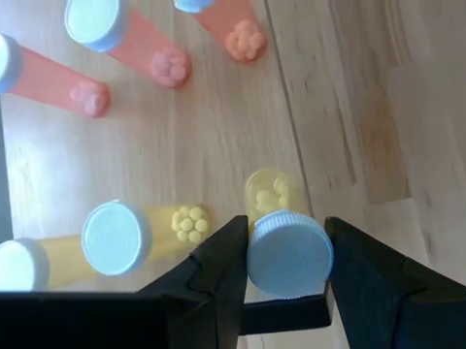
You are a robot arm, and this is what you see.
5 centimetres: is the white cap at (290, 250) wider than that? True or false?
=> false
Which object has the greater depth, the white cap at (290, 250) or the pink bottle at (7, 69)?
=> the pink bottle
